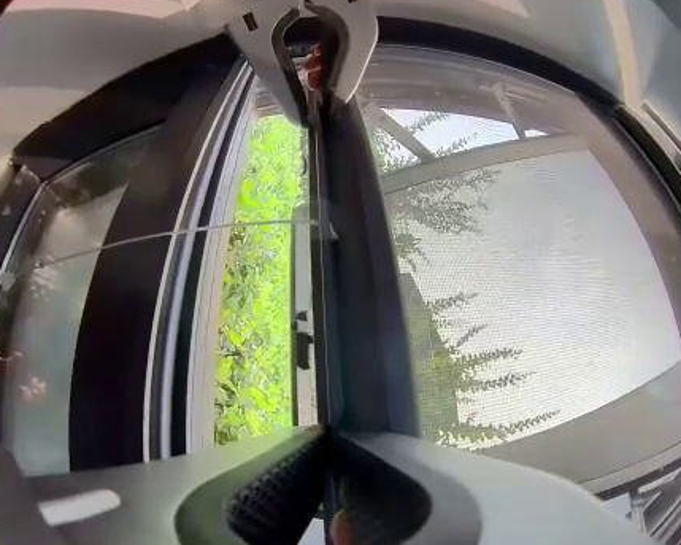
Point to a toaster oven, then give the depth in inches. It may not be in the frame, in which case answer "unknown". unknown
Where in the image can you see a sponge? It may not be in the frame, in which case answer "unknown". unknown
